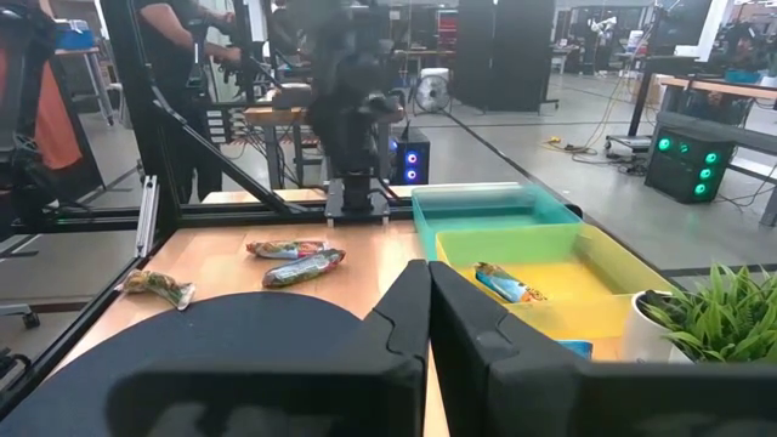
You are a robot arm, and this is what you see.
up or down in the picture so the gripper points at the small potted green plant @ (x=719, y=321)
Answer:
Move down in the image.
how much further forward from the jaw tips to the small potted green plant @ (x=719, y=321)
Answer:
Approx. 6.8 inches.
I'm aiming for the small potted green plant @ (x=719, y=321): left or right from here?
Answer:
Should be right.
